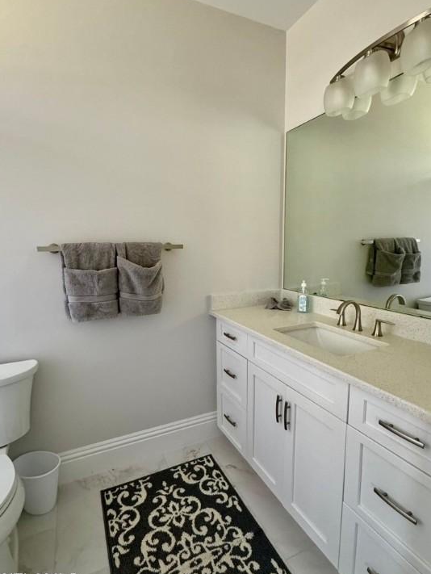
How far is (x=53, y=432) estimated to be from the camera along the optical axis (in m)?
1.60

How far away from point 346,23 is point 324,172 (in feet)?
2.28

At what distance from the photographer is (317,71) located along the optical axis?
1.72m

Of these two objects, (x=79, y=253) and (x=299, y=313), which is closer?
(x=79, y=253)

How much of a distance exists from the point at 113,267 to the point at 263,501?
1376mm

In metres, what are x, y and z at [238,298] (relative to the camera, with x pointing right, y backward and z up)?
(0.15, -1.97, -0.07)

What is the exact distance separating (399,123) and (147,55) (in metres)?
1.28

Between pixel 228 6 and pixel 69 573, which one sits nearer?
pixel 69 573

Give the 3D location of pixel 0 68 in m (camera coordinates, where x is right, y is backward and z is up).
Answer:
(-0.93, -1.34, 0.95)

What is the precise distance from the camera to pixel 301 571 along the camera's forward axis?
1212 mm

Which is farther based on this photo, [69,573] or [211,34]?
[211,34]

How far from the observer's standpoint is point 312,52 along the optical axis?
5.70 ft

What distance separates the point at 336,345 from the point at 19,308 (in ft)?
5.09

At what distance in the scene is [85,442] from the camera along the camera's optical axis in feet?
5.54

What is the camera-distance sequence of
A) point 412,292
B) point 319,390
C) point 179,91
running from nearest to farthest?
1. point 319,390
2. point 412,292
3. point 179,91

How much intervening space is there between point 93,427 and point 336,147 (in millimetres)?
2067

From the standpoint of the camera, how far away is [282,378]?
1.34 metres

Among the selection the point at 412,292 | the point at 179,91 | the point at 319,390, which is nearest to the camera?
the point at 319,390

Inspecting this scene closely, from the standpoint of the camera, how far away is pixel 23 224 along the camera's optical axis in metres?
1.43

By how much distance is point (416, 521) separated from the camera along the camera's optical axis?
83cm

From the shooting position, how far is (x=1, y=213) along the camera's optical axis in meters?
1.38

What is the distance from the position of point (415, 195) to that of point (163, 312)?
1390 millimetres

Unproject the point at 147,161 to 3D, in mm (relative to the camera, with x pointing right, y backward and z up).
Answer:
(-362, -1642, 662)
